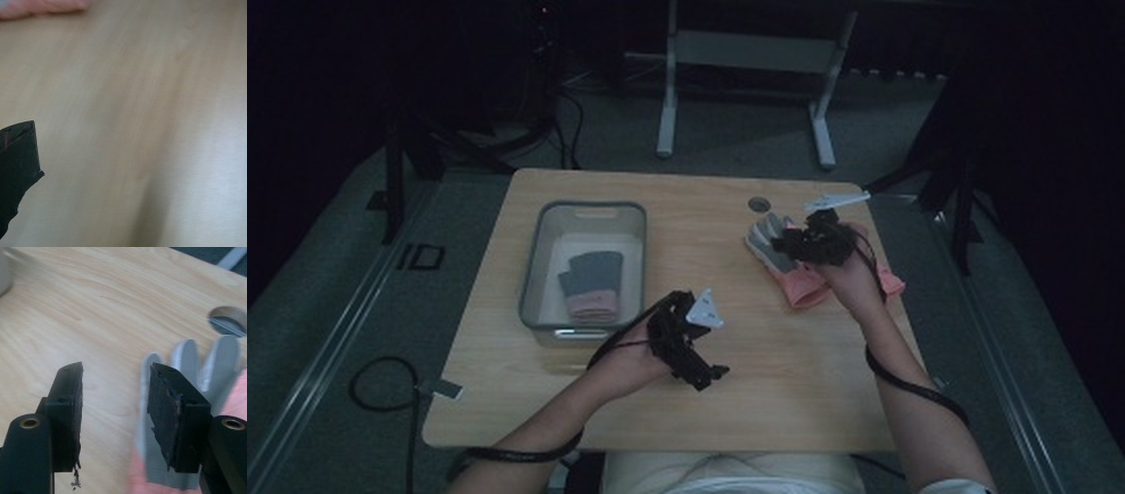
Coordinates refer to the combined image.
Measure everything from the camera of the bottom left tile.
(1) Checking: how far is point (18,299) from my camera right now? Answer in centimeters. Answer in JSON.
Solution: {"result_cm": 30.7}
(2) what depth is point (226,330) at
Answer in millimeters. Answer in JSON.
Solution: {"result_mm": 296}
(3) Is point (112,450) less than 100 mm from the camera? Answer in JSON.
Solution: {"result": false}
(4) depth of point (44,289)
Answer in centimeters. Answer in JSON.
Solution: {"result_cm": 32.0}
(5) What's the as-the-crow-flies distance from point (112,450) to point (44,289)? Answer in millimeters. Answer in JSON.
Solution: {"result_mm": 227}
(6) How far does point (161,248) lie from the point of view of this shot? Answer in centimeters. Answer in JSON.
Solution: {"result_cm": 37.7}
